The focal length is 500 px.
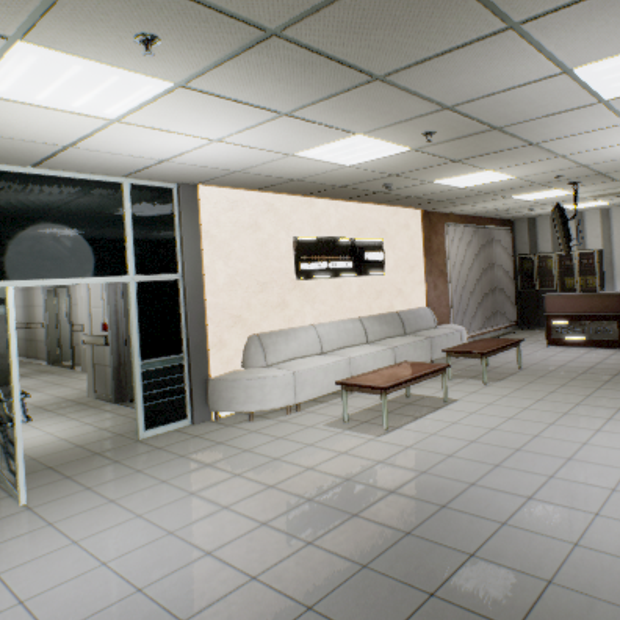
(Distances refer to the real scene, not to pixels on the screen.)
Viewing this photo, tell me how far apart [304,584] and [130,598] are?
1.06m

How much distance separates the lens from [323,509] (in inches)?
165

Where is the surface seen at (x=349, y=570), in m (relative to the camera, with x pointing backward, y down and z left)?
(-3.31, 1.65, -0.27)

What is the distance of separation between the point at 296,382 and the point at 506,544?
13.4ft

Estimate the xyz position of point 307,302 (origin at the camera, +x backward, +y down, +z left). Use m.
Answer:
(-8.60, -0.15, 0.01)

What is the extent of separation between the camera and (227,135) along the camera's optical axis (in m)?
4.79

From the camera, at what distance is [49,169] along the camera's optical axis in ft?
19.0

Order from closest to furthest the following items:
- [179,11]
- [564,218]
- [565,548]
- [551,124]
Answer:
[179,11], [565,548], [551,124], [564,218]

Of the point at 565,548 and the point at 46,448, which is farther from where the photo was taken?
the point at 46,448

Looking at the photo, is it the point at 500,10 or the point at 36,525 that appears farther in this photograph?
the point at 36,525

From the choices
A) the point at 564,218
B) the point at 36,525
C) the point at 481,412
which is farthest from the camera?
the point at 564,218

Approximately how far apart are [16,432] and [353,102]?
415 cm

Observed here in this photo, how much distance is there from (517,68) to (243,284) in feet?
16.7

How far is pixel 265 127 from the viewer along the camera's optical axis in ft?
14.9

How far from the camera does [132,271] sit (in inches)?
255

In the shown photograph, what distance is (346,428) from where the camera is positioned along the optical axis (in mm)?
6316

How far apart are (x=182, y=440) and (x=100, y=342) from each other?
338 cm

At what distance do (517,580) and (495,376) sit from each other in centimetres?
585

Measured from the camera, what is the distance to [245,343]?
767 centimetres

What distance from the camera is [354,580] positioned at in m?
3.21

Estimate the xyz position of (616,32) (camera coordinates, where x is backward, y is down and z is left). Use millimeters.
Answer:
(-2881, -1738, -1914)

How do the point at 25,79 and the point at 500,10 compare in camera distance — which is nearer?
the point at 500,10

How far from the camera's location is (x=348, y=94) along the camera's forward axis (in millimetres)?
3792
